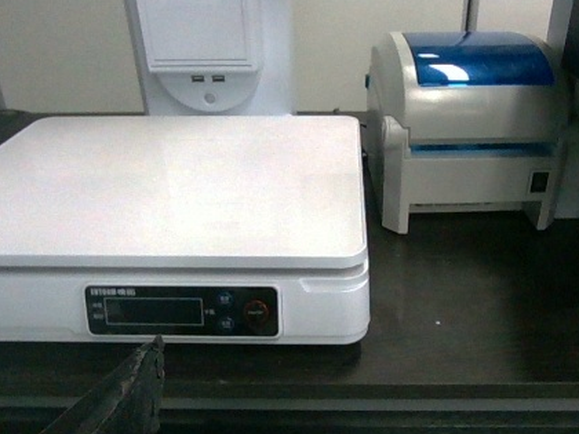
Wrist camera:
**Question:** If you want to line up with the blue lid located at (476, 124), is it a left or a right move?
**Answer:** right

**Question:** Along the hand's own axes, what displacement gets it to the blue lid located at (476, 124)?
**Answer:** right: 4.4 inches / down: 3.9 inches / forward: 16.1 inches

